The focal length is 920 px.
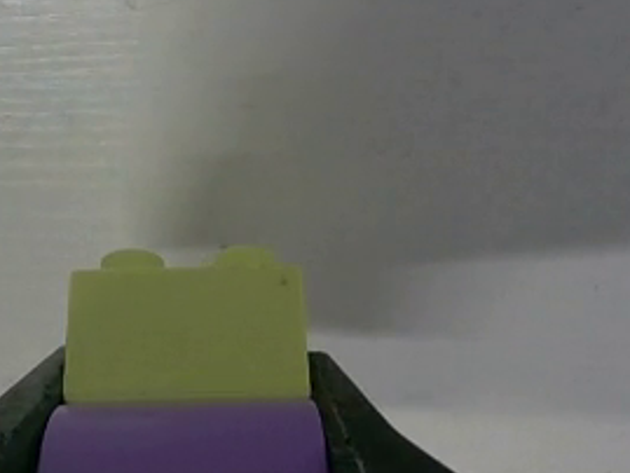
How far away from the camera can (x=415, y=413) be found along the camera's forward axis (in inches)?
7.40

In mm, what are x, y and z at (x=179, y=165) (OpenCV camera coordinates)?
(-22, -12, 149)

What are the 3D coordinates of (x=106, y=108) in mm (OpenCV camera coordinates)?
(-33, -20, 142)

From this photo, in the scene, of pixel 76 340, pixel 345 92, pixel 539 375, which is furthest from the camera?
pixel 539 375

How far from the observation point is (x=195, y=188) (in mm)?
152

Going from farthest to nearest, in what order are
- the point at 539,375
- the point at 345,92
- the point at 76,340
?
the point at 539,375, the point at 345,92, the point at 76,340

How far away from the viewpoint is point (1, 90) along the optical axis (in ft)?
0.46

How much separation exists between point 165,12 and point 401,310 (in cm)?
7.0

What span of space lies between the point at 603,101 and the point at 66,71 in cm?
8.0

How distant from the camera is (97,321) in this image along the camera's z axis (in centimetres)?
11.9

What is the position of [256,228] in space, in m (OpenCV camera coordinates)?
(-0.010, -0.001, 0.157)

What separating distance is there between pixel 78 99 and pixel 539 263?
0.08m

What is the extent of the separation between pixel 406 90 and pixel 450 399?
7.2 cm

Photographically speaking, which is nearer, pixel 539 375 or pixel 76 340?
pixel 76 340

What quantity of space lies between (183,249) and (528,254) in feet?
0.19

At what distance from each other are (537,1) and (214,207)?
0.06 meters

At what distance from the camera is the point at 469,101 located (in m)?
0.14

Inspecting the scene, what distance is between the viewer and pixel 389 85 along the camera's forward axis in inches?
5.47

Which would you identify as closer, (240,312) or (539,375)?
(240,312)

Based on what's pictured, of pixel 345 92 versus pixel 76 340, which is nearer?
pixel 76 340

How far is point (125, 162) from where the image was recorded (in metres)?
0.15

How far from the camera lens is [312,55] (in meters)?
0.14

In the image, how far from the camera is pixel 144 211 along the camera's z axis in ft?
0.51
